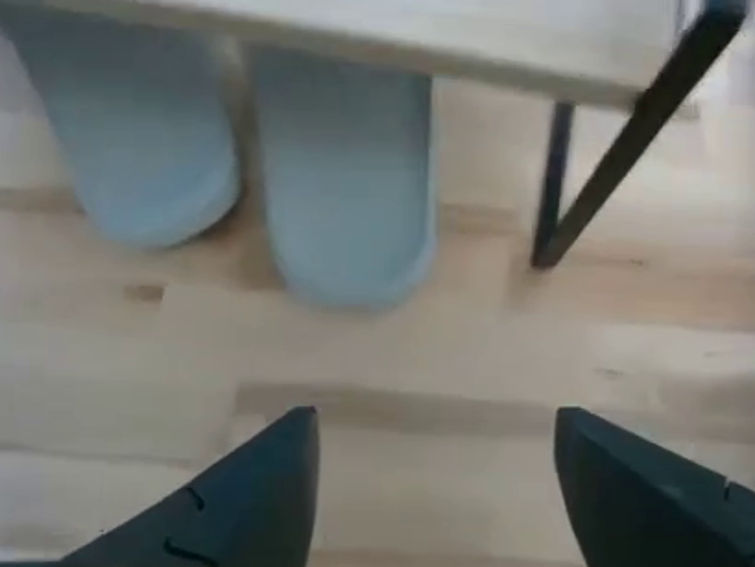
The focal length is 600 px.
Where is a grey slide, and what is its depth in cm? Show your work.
Pixel: (126, 76)
Edges: (56, 134), (213, 59)
Span in the image = sqrt((213 - 56)^2 + (134 - 59)^2) = 174 px
True span ≈ 8.4 cm
Distance = focal length * true span / span in the image = 600 * 8.4 / 174 = 29.0 cm
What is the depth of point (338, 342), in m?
0.294
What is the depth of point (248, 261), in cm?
30.3
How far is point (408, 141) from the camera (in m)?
0.287
